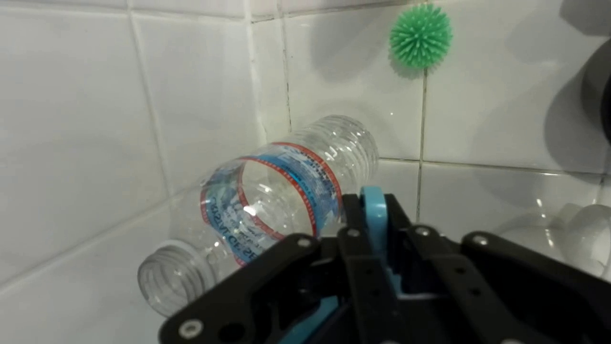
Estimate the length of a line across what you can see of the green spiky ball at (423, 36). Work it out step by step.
Physical size ~ 3.6 cm
Endpoints: (397, 21), (447, 51)
Size in the image = sqrt((447 - 397)**2 + (51 - 21)**2) = 58 px
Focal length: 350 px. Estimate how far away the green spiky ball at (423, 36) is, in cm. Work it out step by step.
Distance from the camera = focal length * physical size / size in the image = 350 * 3.6 / 58 = 21.7 cm
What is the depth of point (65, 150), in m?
0.174
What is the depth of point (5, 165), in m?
0.152
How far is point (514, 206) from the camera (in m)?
0.251
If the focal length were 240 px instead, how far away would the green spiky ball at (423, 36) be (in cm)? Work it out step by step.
Distance from the camera = focal length * physical size / size in the image = 240 * 3.6 / 58 = 14.9 cm
